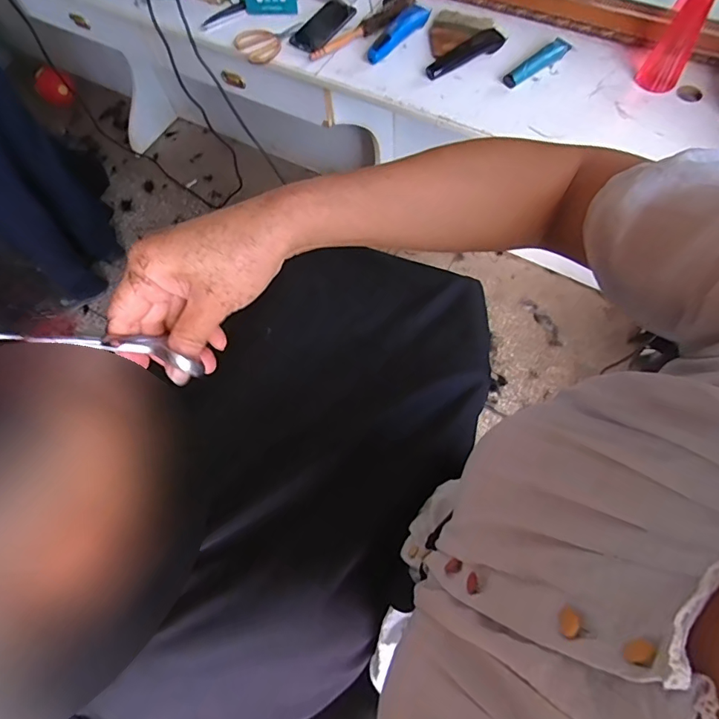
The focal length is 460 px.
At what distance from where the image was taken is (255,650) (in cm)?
40.3

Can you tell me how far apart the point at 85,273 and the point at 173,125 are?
80.5 cm

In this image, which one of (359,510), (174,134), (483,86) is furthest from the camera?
(174,134)

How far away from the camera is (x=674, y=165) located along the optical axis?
0.24 metres

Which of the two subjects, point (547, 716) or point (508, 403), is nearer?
point (547, 716)

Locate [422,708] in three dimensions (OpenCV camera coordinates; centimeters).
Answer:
(3.1, 17.1, 23.5)

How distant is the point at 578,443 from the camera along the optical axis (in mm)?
247

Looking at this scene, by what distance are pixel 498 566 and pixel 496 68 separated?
3.151 ft

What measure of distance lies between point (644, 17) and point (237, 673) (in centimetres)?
121.0

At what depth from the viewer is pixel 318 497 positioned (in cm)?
54.2

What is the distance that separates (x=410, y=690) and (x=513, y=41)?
1.08m

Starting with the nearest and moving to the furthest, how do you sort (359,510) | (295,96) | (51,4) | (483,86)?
(359,510) → (483,86) → (295,96) → (51,4)

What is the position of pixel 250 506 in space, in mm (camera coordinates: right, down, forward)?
(-116, 156, 497)

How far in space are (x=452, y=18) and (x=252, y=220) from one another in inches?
38.11

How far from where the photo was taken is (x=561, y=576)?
21.0cm

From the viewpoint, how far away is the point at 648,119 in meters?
0.81

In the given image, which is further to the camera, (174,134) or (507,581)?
(174,134)

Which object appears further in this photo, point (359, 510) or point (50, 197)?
point (50, 197)

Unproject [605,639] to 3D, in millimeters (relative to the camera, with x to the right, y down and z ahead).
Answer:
(93, 105, 181)

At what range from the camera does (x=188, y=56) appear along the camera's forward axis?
1072 millimetres

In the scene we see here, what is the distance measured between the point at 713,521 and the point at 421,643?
6.40 inches

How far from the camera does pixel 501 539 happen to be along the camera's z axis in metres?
0.25

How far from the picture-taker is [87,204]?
56.71 inches
